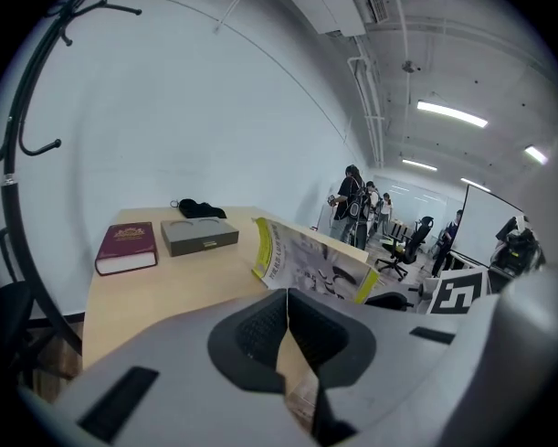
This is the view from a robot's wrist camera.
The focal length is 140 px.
Point column 271, row 207 has a depth from the camera of 147.1 cm.
For point column 330, row 313 versus the raised cover @ column 311, row 263, the deeper object is the raised cover @ column 311, row 263.
Point column 191, row 276 appears at a camera distance of 29.2 cm.
Point column 178, row 245 lies at roughly 34.1 cm from the camera.
Measured in 3D, the distance from the raised cover @ column 311, row 263 to point column 191, row 276 is 28.2 cm.
Going straight from point column 202, row 189 to point column 185, row 222 covers 51.1 cm.
As the crow flies, point column 178, row 245 to point column 271, row 207 is 117.1 cm.
